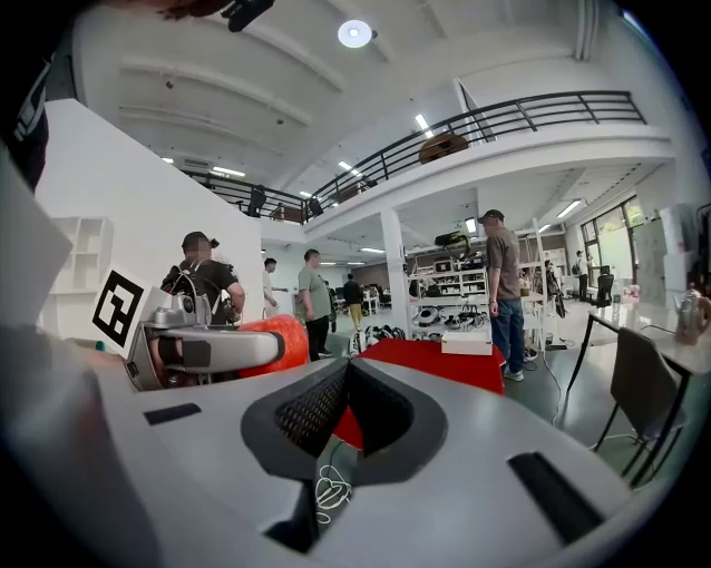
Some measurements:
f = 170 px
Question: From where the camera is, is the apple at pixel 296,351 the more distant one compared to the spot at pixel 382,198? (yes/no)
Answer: no

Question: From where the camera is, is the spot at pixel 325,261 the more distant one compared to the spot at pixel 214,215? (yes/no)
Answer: yes

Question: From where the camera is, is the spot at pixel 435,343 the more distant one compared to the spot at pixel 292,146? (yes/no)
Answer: no

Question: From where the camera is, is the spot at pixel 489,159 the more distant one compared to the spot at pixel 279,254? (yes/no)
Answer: no

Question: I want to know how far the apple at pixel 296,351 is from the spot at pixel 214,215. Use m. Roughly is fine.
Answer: 2.1 m

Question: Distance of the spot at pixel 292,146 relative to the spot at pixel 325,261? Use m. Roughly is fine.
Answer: 4.1 m

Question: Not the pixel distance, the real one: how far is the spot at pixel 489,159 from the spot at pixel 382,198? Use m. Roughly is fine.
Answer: 1.7 m

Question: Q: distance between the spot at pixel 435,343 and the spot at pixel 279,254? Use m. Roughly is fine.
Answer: 5.1 m

